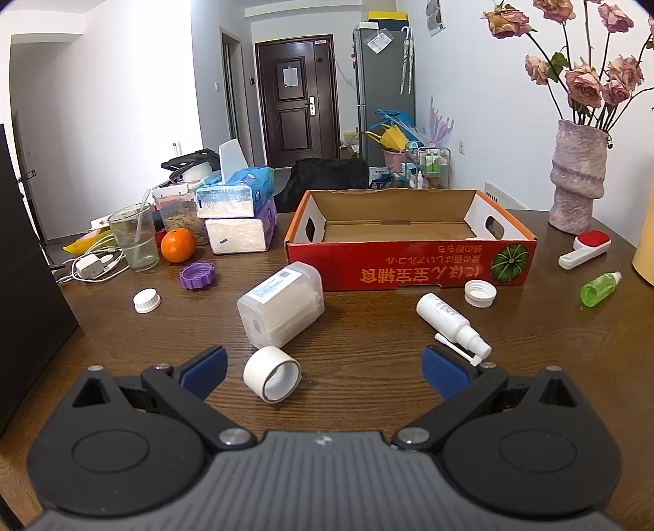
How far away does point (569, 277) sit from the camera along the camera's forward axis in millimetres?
377

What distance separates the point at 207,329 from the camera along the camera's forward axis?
13.71 inches

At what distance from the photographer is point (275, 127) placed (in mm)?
4425

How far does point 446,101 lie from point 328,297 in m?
2.118

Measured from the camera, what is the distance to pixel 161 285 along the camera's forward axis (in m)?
0.446

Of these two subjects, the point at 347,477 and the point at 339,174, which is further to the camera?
the point at 339,174

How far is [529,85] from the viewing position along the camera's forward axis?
2.837ft

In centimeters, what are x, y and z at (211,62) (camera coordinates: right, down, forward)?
(-117.9, -216.2, 244.1)

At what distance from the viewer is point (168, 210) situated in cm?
52.3

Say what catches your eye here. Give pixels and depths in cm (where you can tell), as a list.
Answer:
- white spray bottle [450, 321]: 29.4 cm
- glass [135, 237]
- white lid [146, 301]: 38.0 cm
- white cap [480, 293]: 34.5 cm
- purple lid [197, 277]: 43.0 cm
- red cardboard box [409, 266]: 36.9 cm

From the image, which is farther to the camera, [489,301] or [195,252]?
[195,252]

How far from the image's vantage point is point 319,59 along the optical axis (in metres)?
3.832

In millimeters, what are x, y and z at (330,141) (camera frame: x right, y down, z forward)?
(81, -2071, 4514)

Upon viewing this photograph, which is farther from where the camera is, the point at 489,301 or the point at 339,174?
the point at 339,174

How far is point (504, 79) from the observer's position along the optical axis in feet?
3.420

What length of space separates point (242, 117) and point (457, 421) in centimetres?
426.3

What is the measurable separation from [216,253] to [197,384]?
0.440 m

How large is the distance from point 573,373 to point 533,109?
116.9 cm
